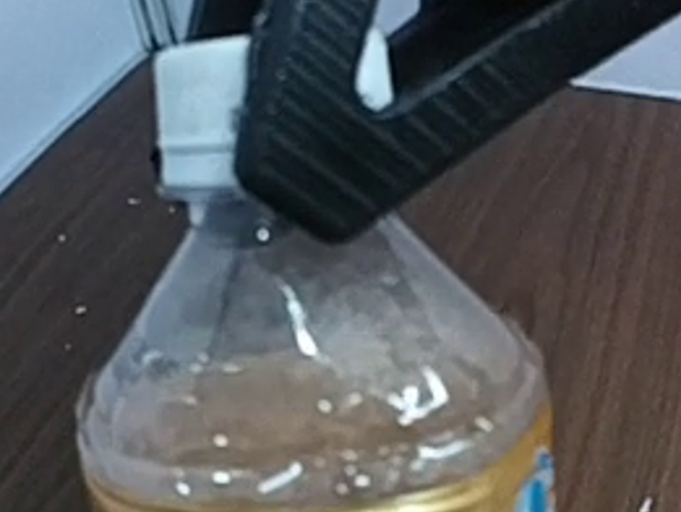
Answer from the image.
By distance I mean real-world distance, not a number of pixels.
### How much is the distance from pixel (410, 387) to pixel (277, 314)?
1.7cm

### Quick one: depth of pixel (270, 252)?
9.8cm

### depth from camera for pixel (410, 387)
9.4cm

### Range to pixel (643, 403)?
42.3cm

